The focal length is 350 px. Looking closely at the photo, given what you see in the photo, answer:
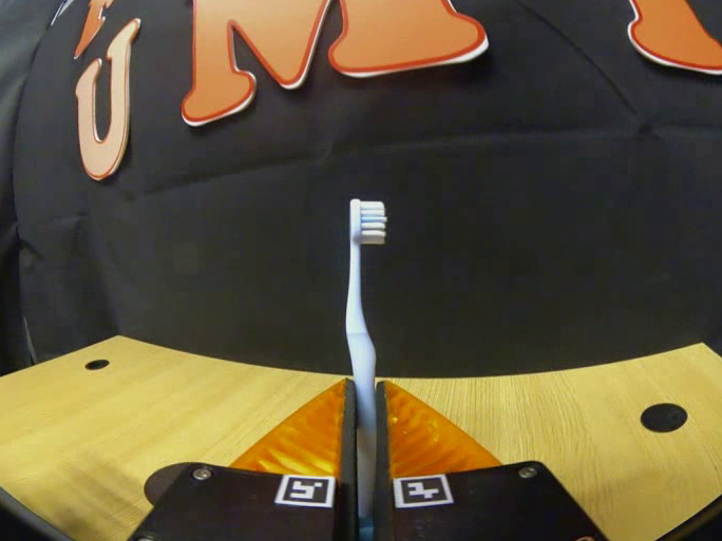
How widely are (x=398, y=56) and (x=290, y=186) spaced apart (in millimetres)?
180

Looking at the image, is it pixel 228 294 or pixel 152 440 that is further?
pixel 228 294

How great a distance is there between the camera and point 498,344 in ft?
1.07

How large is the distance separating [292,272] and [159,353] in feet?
1.24

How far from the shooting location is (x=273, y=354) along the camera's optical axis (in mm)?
440

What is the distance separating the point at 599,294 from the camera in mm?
273

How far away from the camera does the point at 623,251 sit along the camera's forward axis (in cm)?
24.8

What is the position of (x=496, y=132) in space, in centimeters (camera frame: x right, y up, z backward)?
(11.6, 13.0, -24.7)

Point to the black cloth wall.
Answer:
[527,254]

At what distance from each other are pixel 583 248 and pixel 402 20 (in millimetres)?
290

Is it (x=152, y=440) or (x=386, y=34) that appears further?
(x=152, y=440)

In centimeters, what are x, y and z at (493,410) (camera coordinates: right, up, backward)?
(12.9, -16.0, -29.1)

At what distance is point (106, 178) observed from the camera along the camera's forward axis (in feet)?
1.46

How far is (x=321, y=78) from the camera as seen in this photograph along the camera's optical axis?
0.893ft

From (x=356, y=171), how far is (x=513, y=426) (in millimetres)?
310

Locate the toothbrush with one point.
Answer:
(360, 317)

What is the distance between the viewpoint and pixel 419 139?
10.66 inches

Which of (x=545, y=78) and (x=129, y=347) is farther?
(x=129, y=347)

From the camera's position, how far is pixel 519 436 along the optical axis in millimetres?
244
